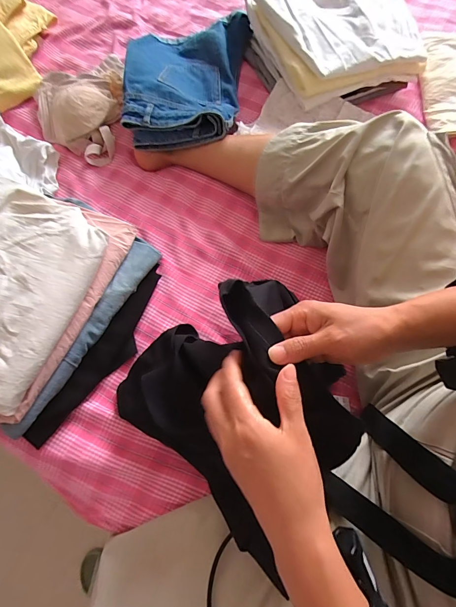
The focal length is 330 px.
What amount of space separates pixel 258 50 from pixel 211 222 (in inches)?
15.85

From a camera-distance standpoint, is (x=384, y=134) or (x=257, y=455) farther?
(x=384, y=134)

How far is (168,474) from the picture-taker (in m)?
0.447

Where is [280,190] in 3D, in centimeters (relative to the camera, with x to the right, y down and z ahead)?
(8.3, -18.0, 52.0)

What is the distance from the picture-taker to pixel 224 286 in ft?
1.026

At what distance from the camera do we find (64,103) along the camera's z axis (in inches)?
24.12

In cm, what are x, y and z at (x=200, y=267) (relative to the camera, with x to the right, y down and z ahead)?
(-4.8, -6.2, 56.6)

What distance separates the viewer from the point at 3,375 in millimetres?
391

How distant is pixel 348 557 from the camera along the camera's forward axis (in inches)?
10.31

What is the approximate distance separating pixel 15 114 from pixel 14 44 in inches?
5.24

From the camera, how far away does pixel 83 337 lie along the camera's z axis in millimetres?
462

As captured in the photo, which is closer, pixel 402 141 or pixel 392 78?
pixel 402 141

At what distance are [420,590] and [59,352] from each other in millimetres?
471

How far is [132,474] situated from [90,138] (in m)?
0.598

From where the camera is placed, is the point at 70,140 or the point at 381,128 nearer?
the point at 381,128

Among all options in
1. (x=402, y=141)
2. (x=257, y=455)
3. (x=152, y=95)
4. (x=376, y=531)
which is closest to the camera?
(x=257, y=455)

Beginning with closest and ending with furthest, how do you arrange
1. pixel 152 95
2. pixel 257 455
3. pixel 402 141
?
pixel 257 455 → pixel 402 141 → pixel 152 95

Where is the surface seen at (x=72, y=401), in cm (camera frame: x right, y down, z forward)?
(-22.3, 14.1, 46.9)

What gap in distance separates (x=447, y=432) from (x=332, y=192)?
0.319 m

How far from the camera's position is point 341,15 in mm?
610

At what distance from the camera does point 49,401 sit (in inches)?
17.33

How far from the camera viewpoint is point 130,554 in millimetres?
421

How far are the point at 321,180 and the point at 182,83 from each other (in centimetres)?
39.4
